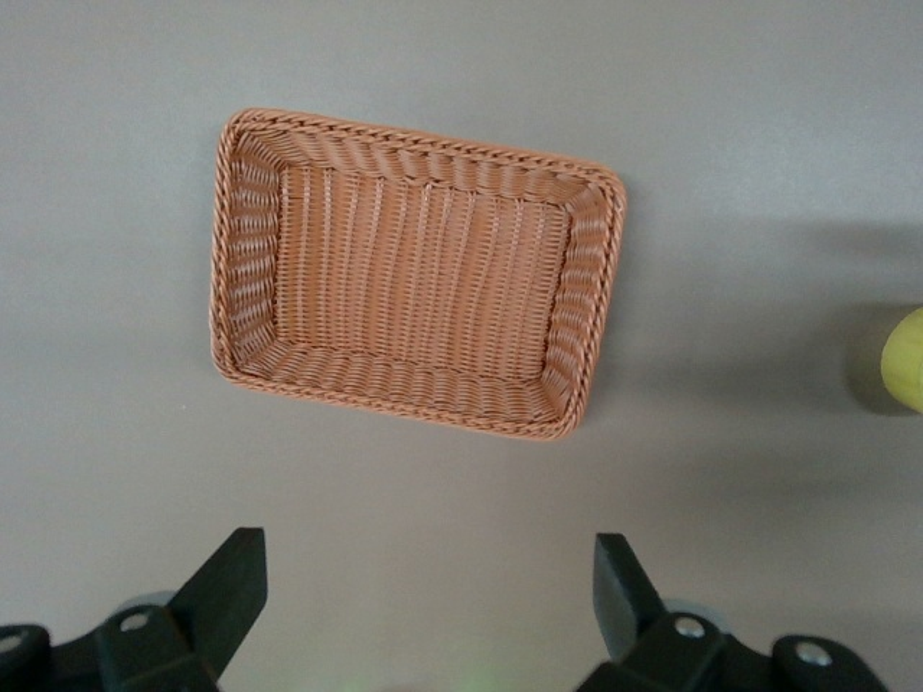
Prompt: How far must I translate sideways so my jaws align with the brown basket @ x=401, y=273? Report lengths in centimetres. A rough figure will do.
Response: left by 5 centimeters

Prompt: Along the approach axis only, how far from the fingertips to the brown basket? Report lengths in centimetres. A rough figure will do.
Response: 38 centimeters

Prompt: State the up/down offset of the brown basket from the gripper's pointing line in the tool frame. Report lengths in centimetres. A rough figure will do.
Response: up by 10 centimeters

